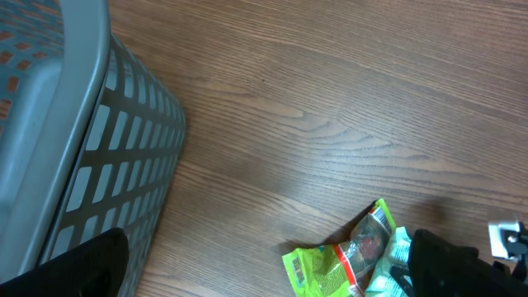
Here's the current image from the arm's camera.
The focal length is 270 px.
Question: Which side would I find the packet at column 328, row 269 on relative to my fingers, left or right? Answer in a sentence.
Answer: In the photo, the packet at column 328, row 269 is found to the right of the gripper.

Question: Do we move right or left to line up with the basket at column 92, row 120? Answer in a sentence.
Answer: Aligning the TCP with the basket at column 92, row 120 requires a shift to the left.

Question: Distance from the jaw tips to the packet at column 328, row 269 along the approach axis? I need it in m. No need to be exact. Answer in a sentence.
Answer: Ignoring sideways offset, the packet at column 328, row 269 is ahead of the fingertips along the approach axis by 0.16 meters.

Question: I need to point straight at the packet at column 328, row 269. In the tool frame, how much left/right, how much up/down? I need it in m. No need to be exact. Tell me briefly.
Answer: Move 0.08 meters to the right and 0.21 meters down.

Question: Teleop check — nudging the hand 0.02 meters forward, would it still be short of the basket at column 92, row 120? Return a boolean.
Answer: true

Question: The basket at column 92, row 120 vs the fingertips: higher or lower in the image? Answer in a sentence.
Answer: The basket at column 92, row 120 is higher in the image.

